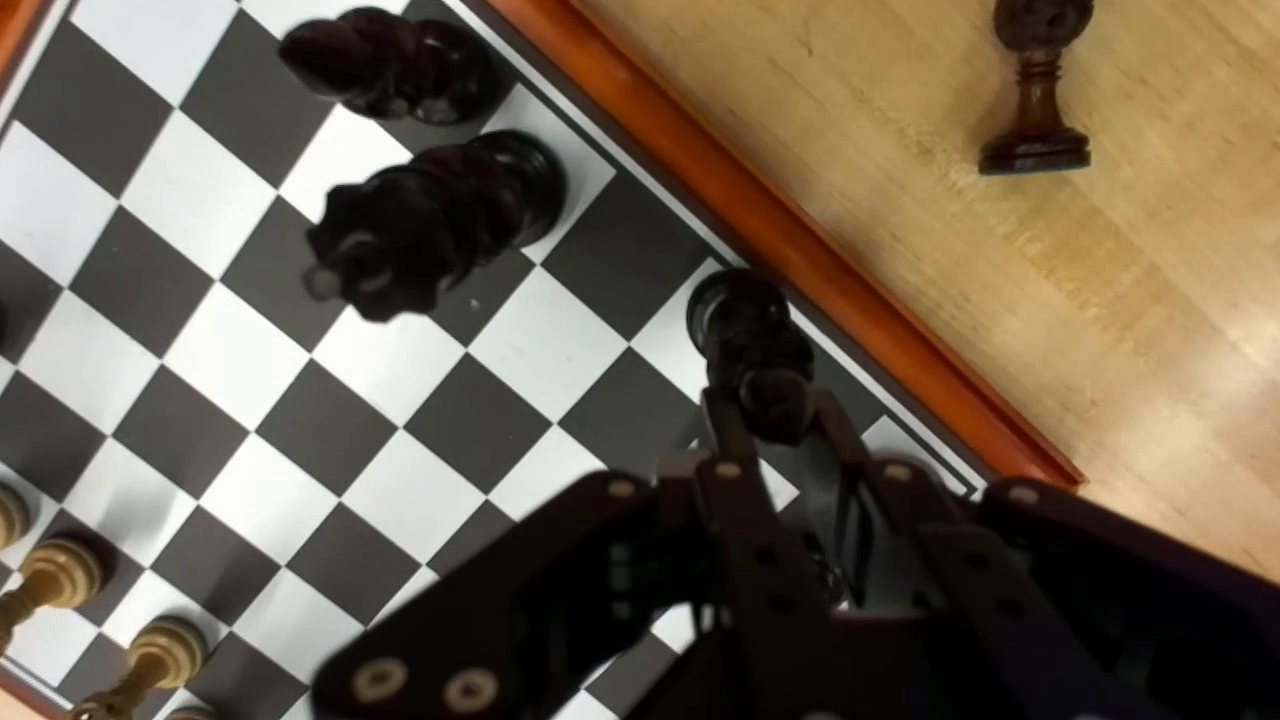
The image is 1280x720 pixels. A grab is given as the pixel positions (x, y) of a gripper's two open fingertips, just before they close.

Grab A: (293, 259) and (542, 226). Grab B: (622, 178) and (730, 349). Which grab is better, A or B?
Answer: A

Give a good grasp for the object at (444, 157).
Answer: [[285, 310], [552, 147]]

